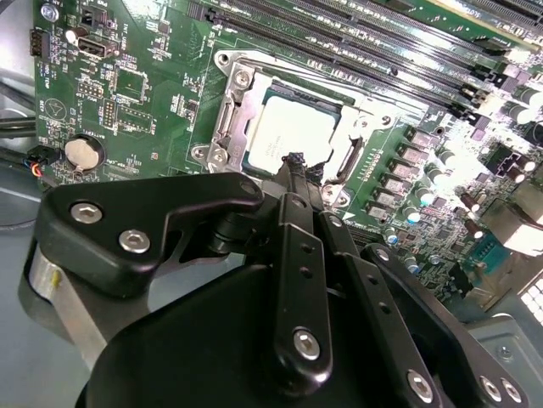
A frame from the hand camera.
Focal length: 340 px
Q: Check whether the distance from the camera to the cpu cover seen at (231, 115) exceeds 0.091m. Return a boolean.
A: True
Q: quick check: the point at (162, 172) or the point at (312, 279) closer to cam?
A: The point at (312, 279).
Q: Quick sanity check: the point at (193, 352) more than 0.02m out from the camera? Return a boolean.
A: True
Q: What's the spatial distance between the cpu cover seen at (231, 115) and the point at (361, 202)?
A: 0.098m.
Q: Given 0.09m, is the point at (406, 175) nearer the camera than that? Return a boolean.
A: False
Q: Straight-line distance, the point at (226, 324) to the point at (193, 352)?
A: 0.010m.
